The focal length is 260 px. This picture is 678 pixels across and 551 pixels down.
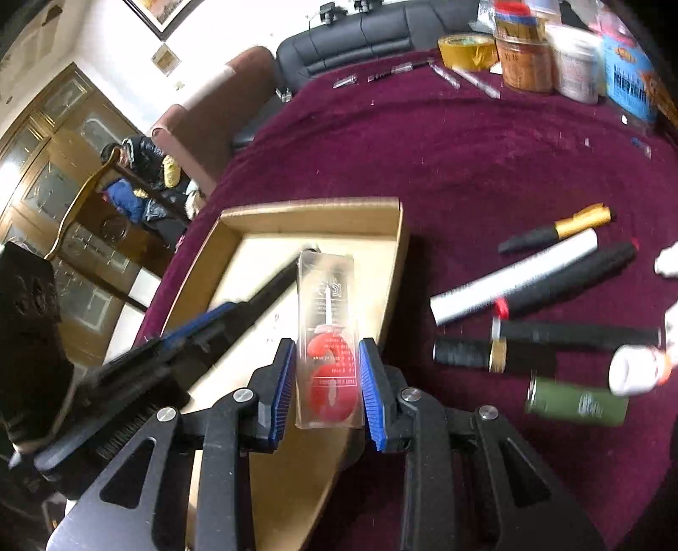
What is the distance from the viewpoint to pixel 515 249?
13.9 centimetres

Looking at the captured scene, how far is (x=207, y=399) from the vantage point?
196 millimetres

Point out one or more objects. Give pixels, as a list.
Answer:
- green lighter (576,401)
- clear plastic case (327,339)
- white tube (636,368)

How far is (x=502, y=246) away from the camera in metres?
0.144

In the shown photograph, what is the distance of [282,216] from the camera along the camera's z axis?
0.221 m

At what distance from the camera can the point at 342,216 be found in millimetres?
191

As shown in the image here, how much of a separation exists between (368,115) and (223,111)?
3.893ft

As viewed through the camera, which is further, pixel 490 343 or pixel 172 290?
pixel 172 290

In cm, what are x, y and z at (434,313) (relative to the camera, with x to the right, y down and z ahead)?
(6.3, 2.0, 14.2)

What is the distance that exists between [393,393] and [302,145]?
1.130ft

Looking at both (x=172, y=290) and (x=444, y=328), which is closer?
(x=444, y=328)

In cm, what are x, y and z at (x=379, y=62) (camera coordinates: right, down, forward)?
(11.7, -46.5, 41.2)

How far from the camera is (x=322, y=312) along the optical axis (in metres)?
0.125

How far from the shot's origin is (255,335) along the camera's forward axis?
0.674ft

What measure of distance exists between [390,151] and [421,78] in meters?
0.215

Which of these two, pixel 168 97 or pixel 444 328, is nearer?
pixel 444 328

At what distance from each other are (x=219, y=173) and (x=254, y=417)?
1.378m

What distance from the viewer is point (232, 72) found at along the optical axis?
3.438 feet
